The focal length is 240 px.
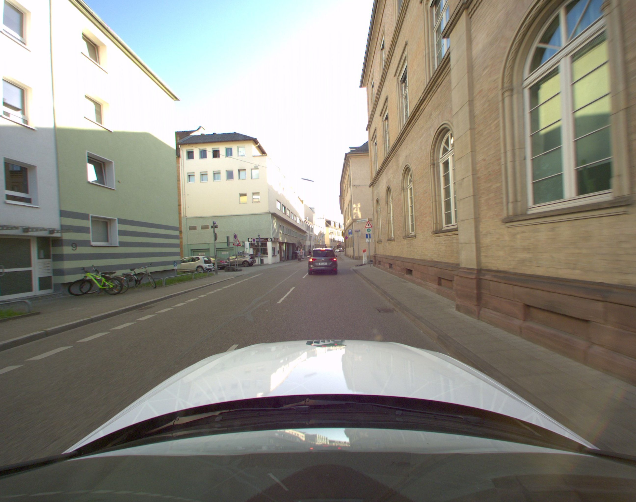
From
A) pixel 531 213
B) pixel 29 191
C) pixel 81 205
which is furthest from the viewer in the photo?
pixel 81 205

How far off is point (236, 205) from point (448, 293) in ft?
93.6

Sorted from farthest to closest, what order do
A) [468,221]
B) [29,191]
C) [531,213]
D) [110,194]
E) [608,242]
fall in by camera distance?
1. [110,194]
2. [29,191]
3. [468,221]
4. [531,213]
5. [608,242]

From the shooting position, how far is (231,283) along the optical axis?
12383mm

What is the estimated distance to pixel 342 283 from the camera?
10662mm

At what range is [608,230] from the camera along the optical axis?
2545mm

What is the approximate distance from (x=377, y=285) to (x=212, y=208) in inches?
1065

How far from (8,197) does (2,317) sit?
436 centimetres

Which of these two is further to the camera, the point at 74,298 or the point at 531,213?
the point at 74,298

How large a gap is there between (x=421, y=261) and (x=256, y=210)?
2518cm

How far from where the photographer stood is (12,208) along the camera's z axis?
7.83 metres

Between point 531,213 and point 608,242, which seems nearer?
point 608,242

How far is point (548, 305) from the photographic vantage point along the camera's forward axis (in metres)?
3.13

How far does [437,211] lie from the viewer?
7137 mm

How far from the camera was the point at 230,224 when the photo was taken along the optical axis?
98.5 ft

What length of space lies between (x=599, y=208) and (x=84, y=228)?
14976 millimetres

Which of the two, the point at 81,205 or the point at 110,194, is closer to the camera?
the point at 81,205

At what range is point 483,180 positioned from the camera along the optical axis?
14.4 ft

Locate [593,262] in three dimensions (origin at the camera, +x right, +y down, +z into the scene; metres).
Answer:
(3.06, 0.15, 2.69)

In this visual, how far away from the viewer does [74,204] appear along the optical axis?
9718 mm

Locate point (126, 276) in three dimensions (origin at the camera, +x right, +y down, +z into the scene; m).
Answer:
(-8.22, 1.12, 9.97)

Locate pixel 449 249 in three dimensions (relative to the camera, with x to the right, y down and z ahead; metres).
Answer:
(3.38, 0.00, 6.32)

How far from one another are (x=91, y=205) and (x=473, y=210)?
46.8ft
